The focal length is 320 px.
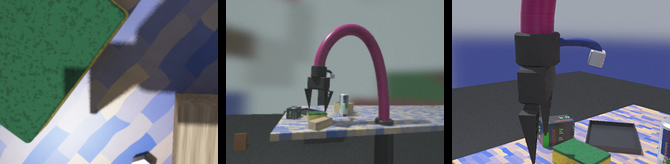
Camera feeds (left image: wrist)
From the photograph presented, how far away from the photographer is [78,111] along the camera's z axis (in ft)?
0.765

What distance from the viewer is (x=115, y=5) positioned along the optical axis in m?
0.182

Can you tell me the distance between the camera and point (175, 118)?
8.35 inches

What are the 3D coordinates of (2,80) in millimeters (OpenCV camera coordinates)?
(-65, 0, 200)

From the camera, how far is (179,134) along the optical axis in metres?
0.194

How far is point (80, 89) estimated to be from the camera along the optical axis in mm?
230

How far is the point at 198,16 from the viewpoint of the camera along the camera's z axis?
0.686ft

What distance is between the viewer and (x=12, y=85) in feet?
0.654

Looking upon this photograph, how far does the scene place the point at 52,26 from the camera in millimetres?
189

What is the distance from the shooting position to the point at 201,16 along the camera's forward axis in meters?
0.209
